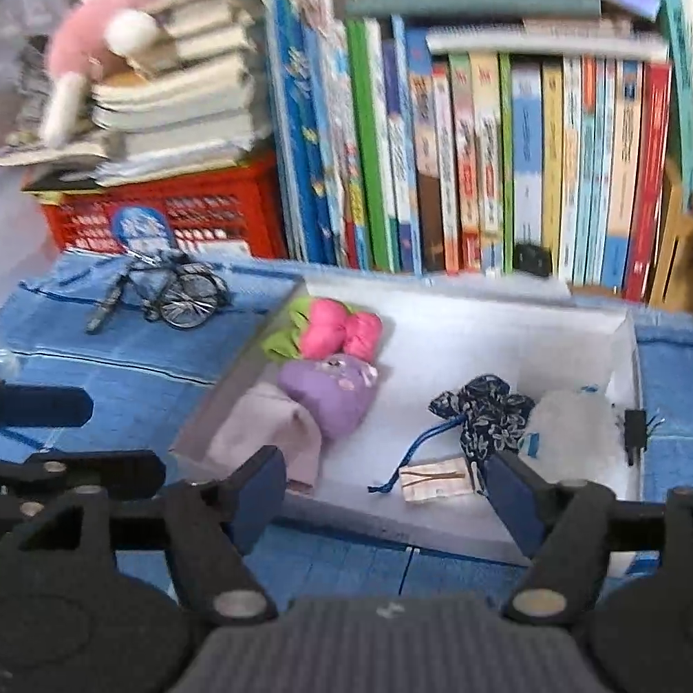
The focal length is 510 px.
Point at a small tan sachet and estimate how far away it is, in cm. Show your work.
Location: (433, 480)
Edges: (399, 486), (471, 475)
Size in the image = √((471 - 399)² + (486 - 475)²) = 73 px
True size ≈ 4.4 cm
Depth = focal length × true size / size in the image = 510 × 4.4 / 73 = 30.7 cm
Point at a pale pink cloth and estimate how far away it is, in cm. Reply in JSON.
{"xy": [268, 432], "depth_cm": 30.7}
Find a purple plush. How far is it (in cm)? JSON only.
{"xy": [329, 387], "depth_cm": 34.8}
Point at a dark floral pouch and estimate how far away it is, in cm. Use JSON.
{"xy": [484, 415], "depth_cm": 31.8}
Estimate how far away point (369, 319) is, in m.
0.396
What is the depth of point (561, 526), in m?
0.077
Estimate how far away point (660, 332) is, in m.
0.409
